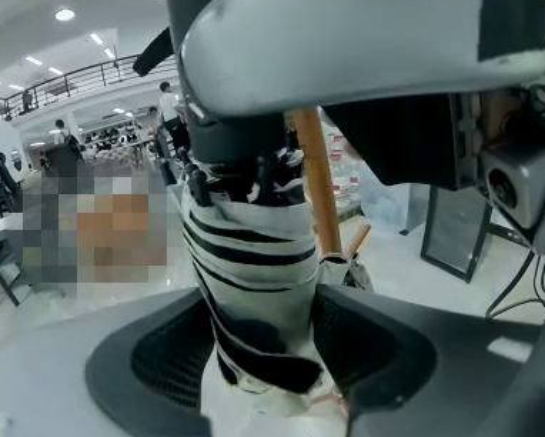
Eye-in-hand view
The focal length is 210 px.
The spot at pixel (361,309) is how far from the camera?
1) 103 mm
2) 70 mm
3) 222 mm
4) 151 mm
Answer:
2
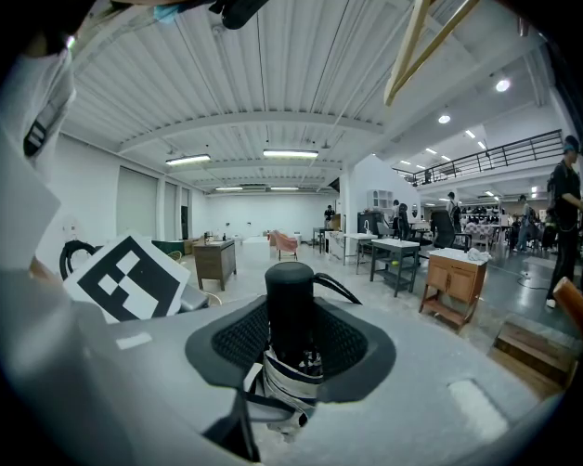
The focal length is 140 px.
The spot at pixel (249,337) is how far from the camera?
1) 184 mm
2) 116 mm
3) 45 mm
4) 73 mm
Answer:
4
